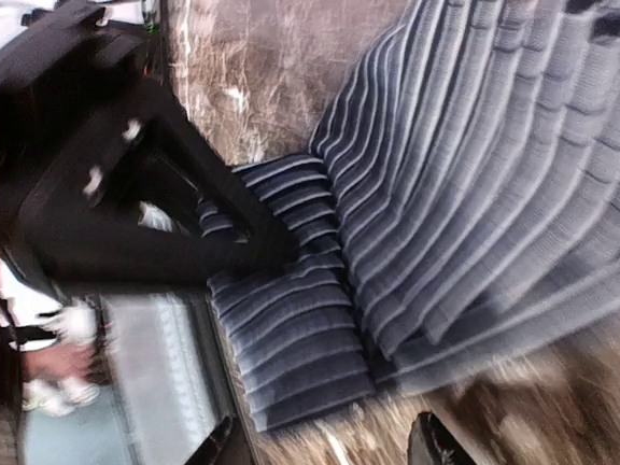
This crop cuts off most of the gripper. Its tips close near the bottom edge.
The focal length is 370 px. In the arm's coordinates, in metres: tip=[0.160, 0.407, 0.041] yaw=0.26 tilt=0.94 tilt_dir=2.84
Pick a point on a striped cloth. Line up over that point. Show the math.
Striped cloth: at (478, 201)
Spot straight below the gripper: (399, 414)
Gap right in the image ≈ 0.031 m
Gap up in the image ≈ 0.065 m
Image right, in the arm's axes = (cos(yaw), sin(yaw)) = (cos(0.26), sin(0.26)) = (0.966, 0.257)
Image up, in the arm's axes = (-sin(yaw), cos(yaw)) = (-0.257, 0.966)
Move = gap right × image right + gap up × image up = 0.031 × (0.966, 0.257) + 0.065 × (-0.257, 0.966) = (0.013, 0.071) m
New position = tip + move = (0.160, 0.407) + (0.013, 0.071) = (0.173, 0.478) m
Length of the move = √(0.013² + 0.071²) = 0.072 m
Lined up before the move (within 0.02 m)? 0.072 ≥ 0.02, so no
